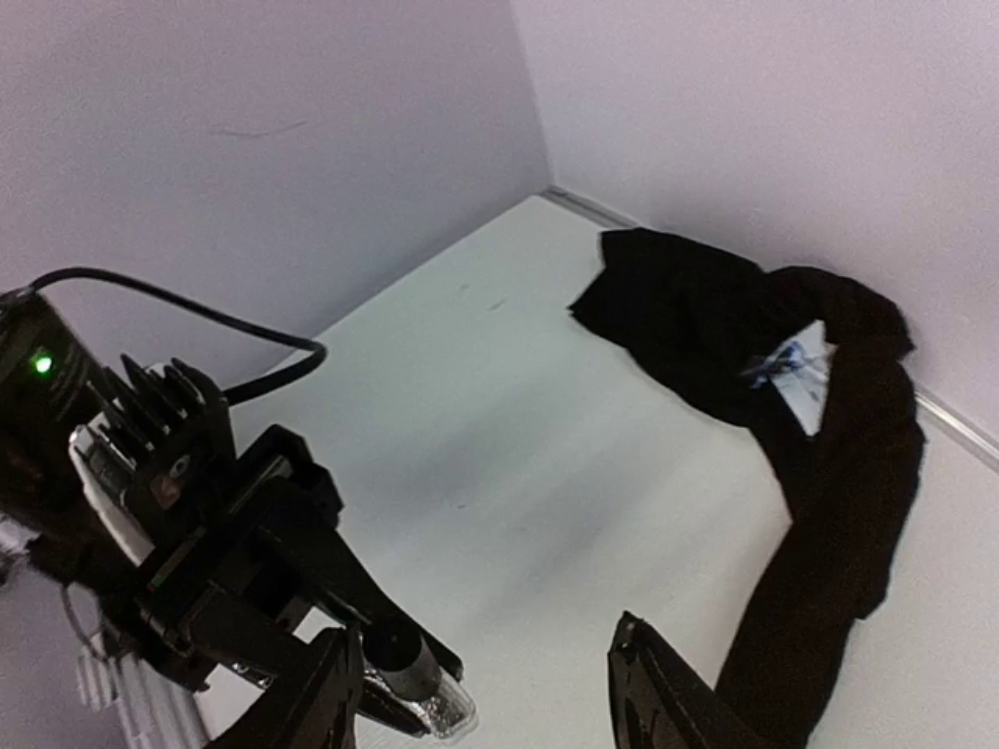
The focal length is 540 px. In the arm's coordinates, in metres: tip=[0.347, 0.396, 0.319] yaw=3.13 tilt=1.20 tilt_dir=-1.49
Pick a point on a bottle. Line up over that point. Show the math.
Bottle: at (419, 687)
Spot straight below the gripper: (594, 733)
Offset right in the picture ≈ -0.031 m
Offset up in the picture ≈ -0.002 m
Picture right, in the arm's axes = (cos(yaw), sin(yaw)) = (cos(3.13), sin(3.13)) = (-1.000, 0.012)
Picture up, in the arm's axes = (-sin(yaw), cos(yaw)) = (-0.012, -1.000)
Move = offset right × picture right + offset up × picture up = -0.031 × (-1.000, 0.012) + (-0.002) × (-0.012, -1.000) = (0.031, 0.002) m
Target = tip + move = (0.347, 0.396) + (0.031, 0.002) = (0.378, 0.398) m
Length of the move = √(0.031² + 0.002²) = 0.031 m
Lined up to begin with (within 0.02 m)? 0.031 ≥ 0.02, so no
